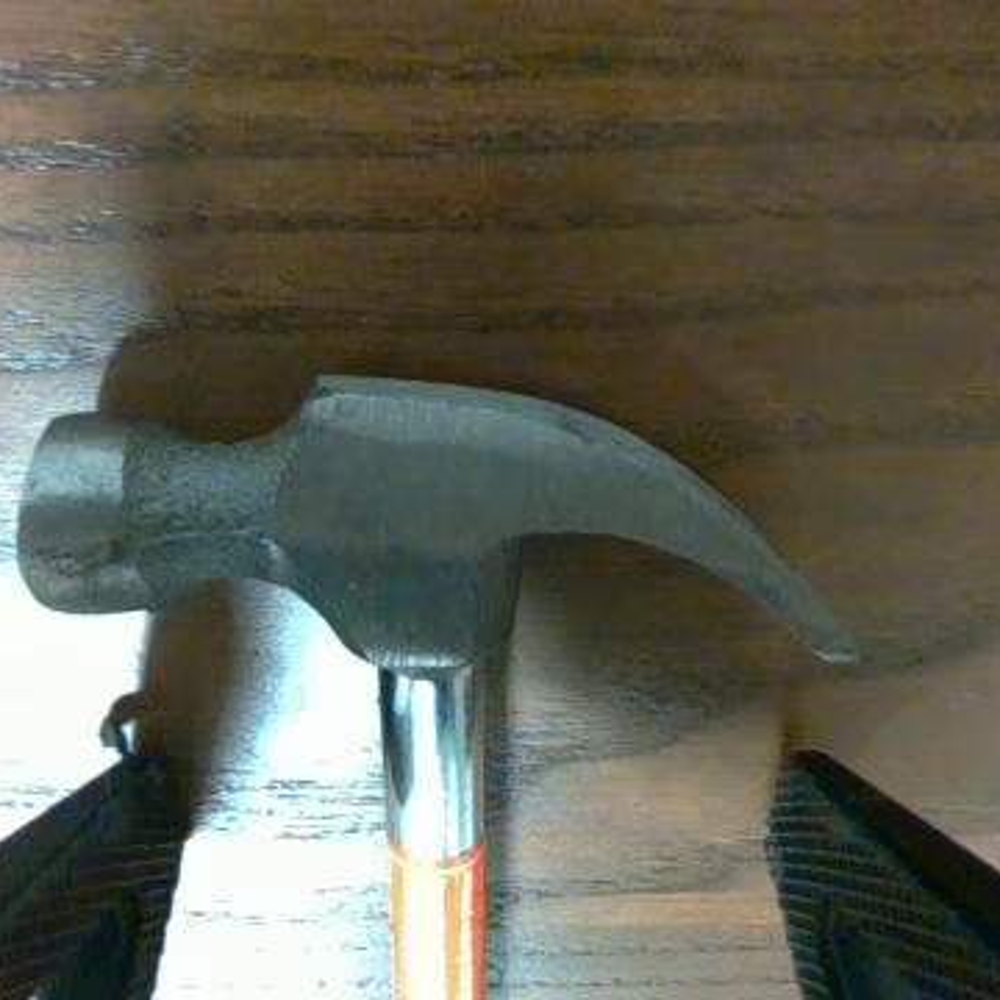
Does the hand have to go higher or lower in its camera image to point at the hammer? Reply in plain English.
Up, in its own frame.
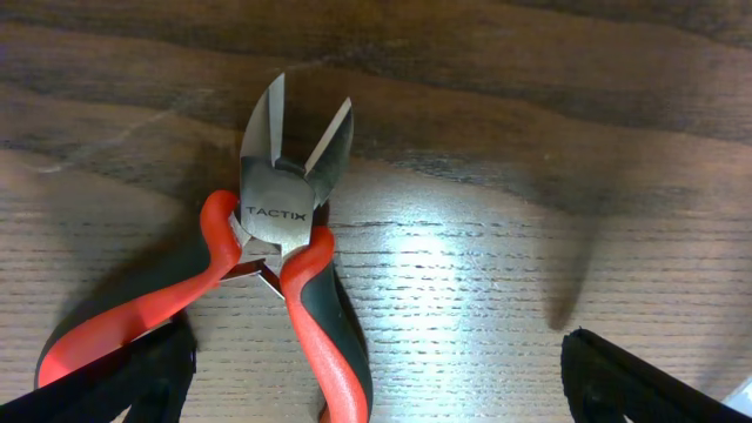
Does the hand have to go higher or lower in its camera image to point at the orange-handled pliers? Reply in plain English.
Up, in its own frame.
